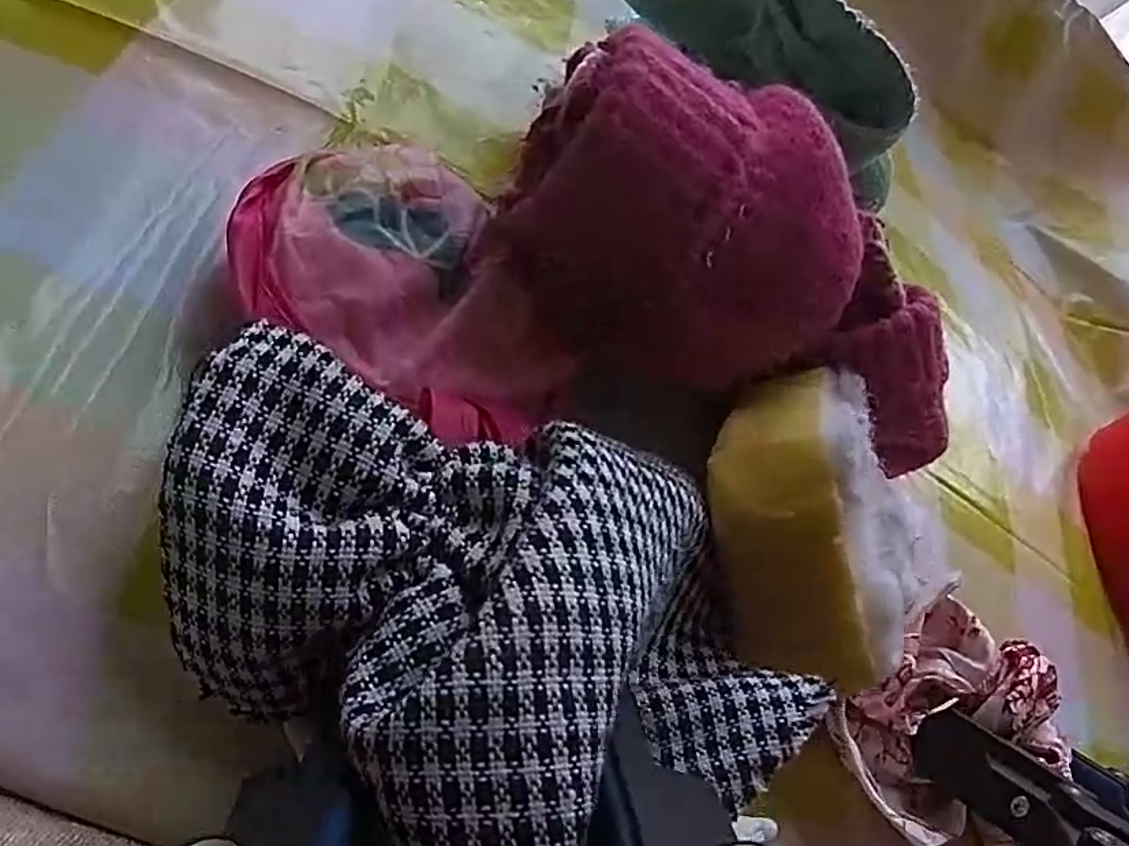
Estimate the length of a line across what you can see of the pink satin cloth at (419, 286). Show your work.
Actual size ≈ 7.5 cm
Opposite edges: (251, 180), (570, 381)
Size in the image = √((570 - 251)² + (381 - 180)²) = 377 px
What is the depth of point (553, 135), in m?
0.145
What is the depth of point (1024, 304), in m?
0.428
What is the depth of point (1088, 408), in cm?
42.2
